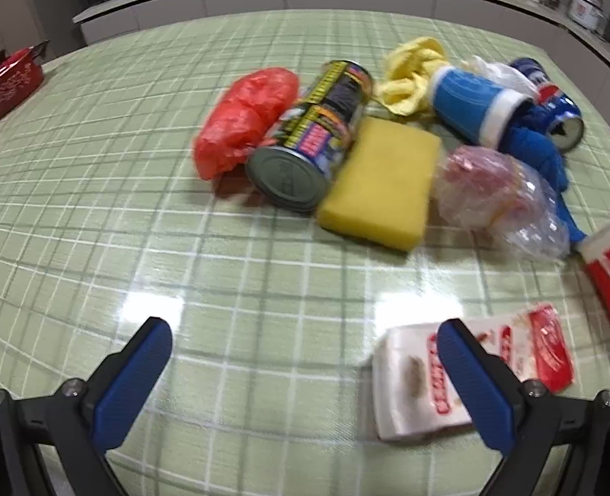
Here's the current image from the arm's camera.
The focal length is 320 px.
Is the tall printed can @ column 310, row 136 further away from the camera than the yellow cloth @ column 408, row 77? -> No
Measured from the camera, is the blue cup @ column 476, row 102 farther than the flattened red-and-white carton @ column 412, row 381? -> Yes
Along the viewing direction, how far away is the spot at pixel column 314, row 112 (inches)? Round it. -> Its depth is about 8 inches.
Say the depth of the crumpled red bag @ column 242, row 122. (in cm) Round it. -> It's about 20 centimeters away.
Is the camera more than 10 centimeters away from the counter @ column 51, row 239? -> Yes
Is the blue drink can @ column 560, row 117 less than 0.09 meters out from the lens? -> No
